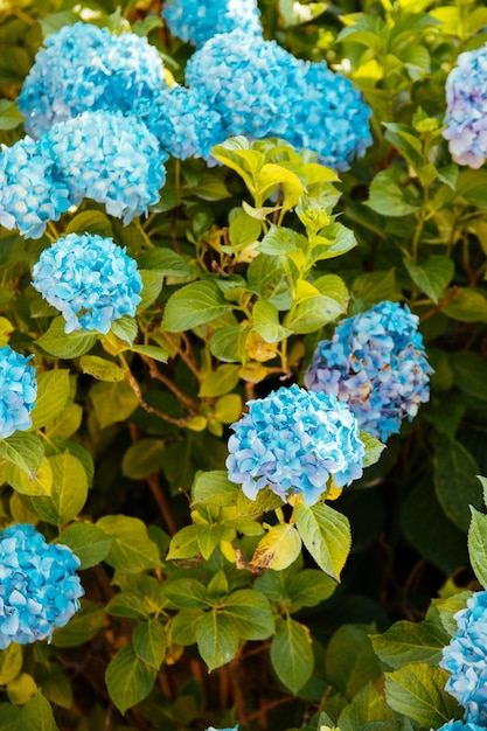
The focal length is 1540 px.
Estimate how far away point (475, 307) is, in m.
1.66
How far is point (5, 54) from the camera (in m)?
1.80
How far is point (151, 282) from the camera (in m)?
1.41
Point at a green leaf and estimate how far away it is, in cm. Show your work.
Position in the image: (456, 481)
Opposite edges: (445, 437), (466, 531)
Size in pixels = √((466 − 445)² + (531 − 437)²) = 96 px
Actual size ≈ 11.0 cm
Distance from the camera = focal length × actual size / size in pixels = 1540 × 11.0 / 96 = 176.5 cm
